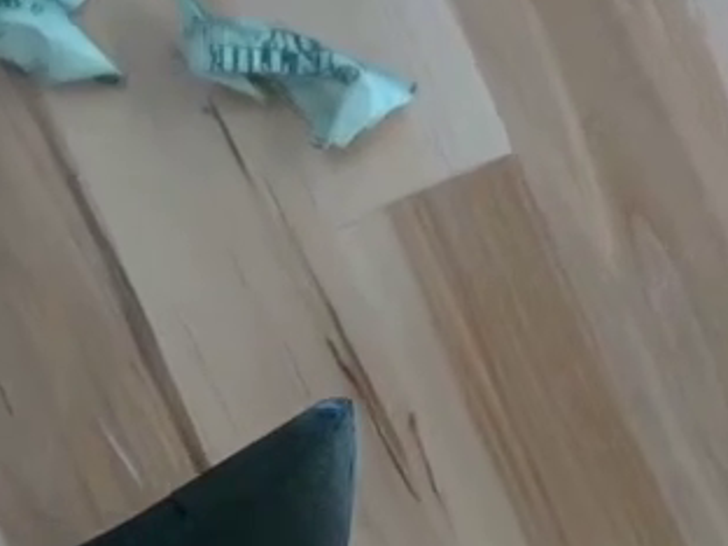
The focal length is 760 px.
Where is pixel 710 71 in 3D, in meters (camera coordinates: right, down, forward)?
(0.080, -0.047, 0.166)

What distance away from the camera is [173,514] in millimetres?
75

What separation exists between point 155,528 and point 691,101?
5.78 inches

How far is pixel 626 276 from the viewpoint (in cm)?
16.3

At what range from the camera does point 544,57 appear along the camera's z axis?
16.9 centimetres

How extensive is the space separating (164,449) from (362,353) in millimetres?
46

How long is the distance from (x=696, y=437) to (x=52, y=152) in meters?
0.153

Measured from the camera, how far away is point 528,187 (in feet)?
0.546

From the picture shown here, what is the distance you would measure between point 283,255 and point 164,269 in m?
0.025

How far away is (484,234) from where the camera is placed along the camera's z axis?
6.54 inches

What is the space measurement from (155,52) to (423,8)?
5.9 centimetres

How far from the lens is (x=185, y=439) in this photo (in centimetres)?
16.7

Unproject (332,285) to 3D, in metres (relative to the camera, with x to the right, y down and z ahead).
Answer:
(-0.006, 0.003, 0.167)

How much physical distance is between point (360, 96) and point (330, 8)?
0.088ft

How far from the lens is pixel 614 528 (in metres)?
0.159

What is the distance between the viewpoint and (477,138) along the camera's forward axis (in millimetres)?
168

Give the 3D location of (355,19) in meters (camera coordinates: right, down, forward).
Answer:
(-0.001, -0.056, 0.172)

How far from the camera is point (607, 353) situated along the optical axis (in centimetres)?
16.2
